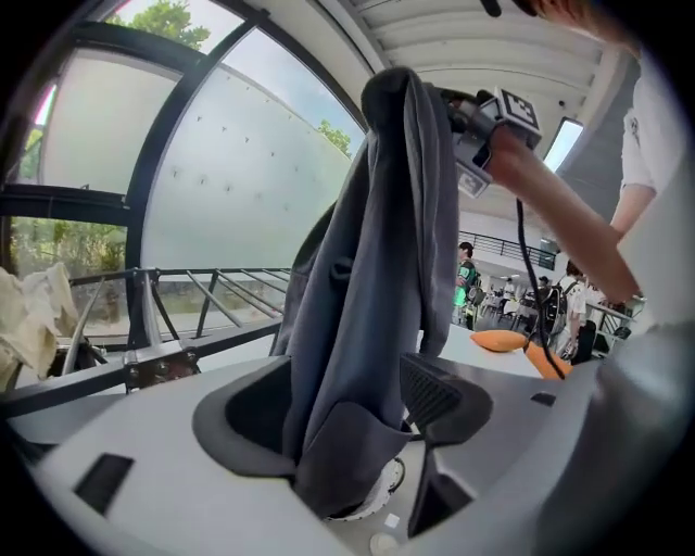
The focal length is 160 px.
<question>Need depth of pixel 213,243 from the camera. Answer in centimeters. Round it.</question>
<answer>Maybe 74 cm.</answer>
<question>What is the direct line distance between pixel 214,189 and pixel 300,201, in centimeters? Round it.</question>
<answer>Looks like 60 cm.</answer>
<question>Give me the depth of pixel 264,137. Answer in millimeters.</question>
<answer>I'd estimate 755 mm.</answer>
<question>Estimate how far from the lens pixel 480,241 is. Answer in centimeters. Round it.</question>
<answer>It's roughly 553 cm from the lens.</answer>
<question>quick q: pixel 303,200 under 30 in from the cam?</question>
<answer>Nope</answer>
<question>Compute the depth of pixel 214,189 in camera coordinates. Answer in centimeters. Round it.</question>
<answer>Close to 66 cm.</answer>
